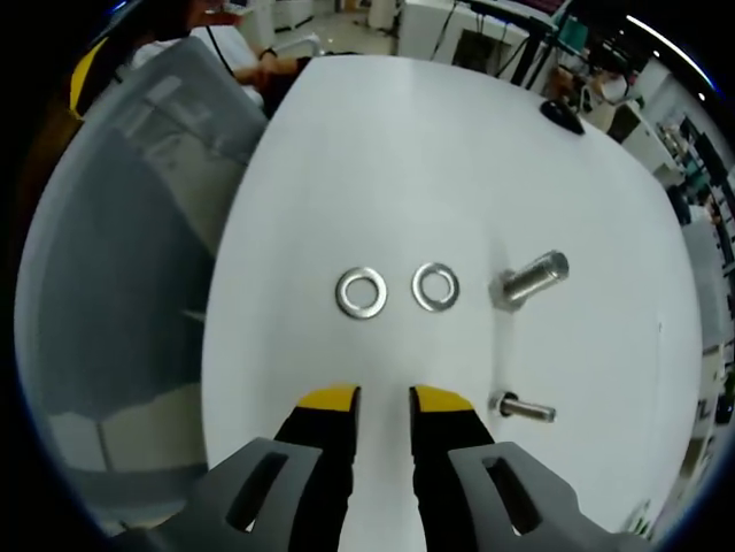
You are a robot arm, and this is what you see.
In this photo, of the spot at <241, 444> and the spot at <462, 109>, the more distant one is the spot at <462, 109>.
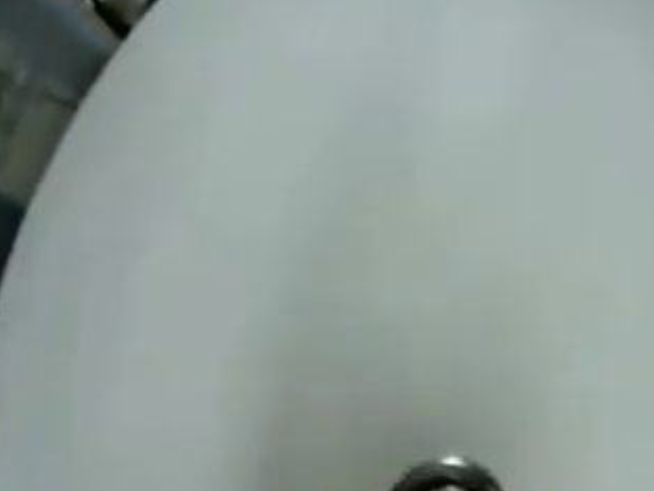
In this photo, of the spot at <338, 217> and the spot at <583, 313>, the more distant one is the spot at <338, 217>.
